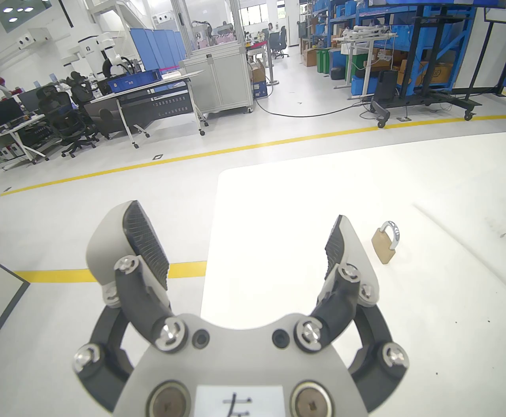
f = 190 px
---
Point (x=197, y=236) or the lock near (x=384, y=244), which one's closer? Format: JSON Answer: {"value": "lock near (x=384, y=244)"}
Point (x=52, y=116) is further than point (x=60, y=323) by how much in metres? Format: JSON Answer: {"value_m": 1.87}
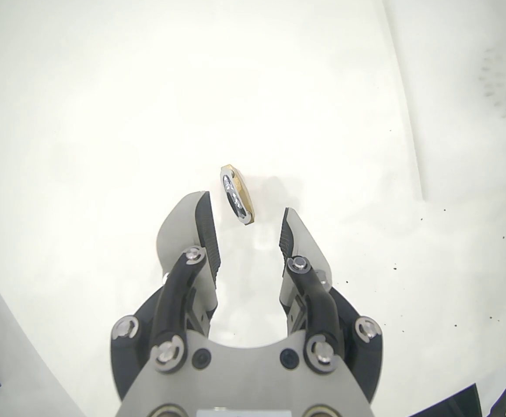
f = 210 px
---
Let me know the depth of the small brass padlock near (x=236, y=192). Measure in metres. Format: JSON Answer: {"value_m": 0.13}
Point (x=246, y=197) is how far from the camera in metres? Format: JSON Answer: {"value_m": 0.17}
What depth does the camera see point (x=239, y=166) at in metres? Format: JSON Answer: {"value_m": 0.18}
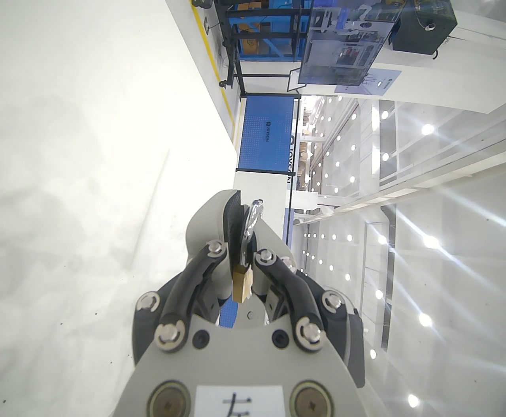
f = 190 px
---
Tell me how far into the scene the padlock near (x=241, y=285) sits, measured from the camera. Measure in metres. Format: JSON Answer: {"value_m": 0.12}
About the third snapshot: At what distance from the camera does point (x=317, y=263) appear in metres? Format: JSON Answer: {"value_m": 6.86}
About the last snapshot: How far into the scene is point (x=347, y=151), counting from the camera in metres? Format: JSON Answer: {"value_m": 5.60}
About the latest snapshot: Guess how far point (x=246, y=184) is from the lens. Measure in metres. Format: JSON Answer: {"value_m": 3.41}
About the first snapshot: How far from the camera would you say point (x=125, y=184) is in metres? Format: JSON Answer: {"value_m": 2.14}
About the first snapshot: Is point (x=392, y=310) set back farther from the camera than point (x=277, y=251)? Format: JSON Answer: {"value": false}
